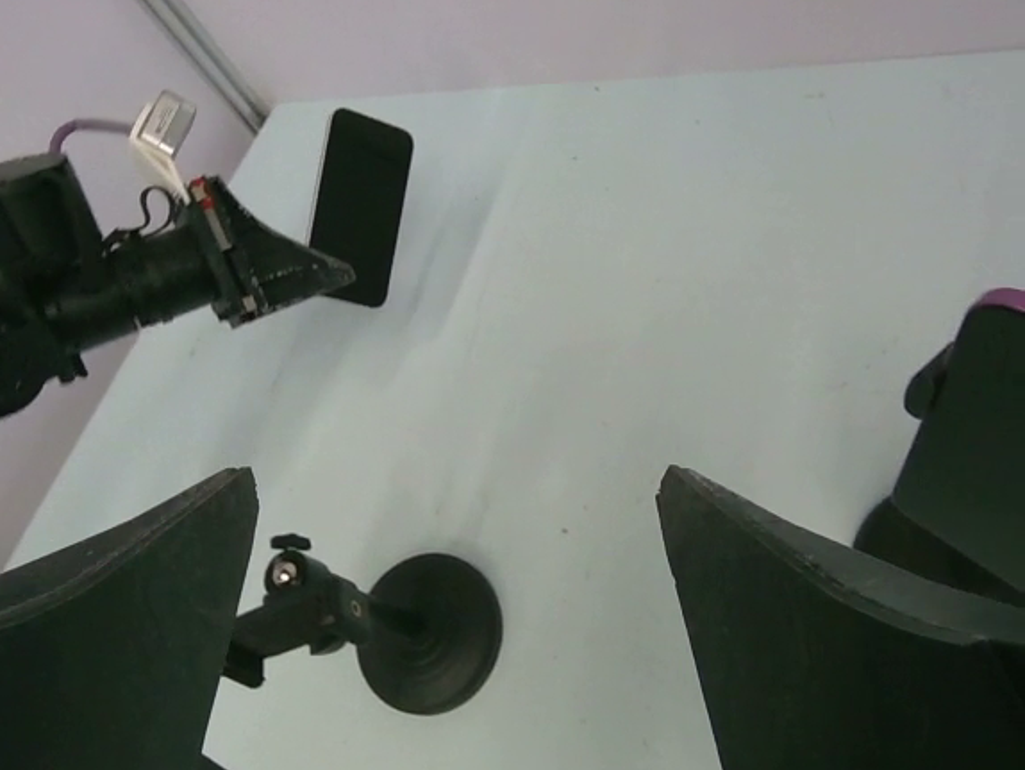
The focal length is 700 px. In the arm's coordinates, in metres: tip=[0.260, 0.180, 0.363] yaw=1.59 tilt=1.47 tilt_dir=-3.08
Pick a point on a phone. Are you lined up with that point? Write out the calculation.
Phone: pixel (365, 175)
Going straight down, the gripper lands at: (700, 714)
Error right in the image ~ -0.161 m
Error up in the image ~ 0.372 m
Image right, in the arm's axes = (cos(yaw), sin(yaw)) = (cos(1.59), sin(1.59)) = (-0.019, 1.000)
Image up, in the arm's axes = (-sin(yaw), cos(yaw)) = (-1.000, -0.019)
Move = error right * image right + error up * image up = -0.161 * (-0.019, 1.000) + 0.372 * (-1.000, -0.019) = (-0.369, -0.168) m
New position = tip + move = (0.260, 0.180) + (-0.369, -0.168) = (-0.109, 0.012) m
Length of the move = sqrt((-0.369)**2 + (-0.168)**2) = 0.405 m
Lined up (within 0.02 m)? 0.405 >= 0.02, so no
